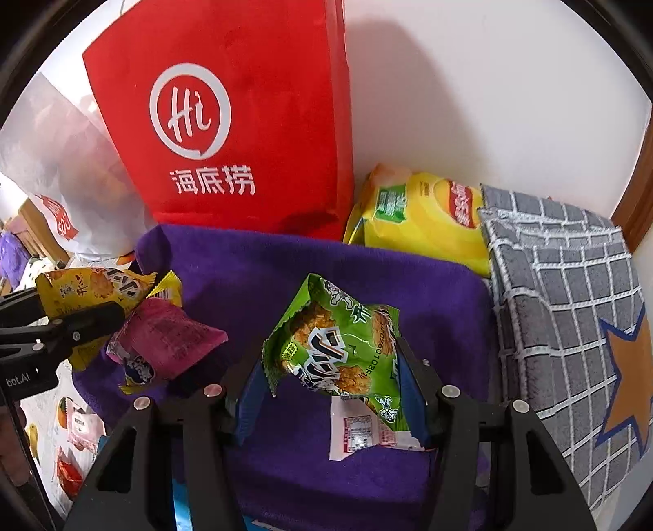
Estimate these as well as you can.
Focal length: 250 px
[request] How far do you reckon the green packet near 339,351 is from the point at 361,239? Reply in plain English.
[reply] 14.4 cm
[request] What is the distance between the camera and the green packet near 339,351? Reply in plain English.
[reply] It's 8.5 cm away.
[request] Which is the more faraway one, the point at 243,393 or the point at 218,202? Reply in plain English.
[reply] That's the point at 218,202.
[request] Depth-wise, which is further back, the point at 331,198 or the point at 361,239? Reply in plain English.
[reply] The point at 361,239 is the more distant one.
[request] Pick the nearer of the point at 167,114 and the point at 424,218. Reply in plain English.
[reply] Should be the point at 167,114.
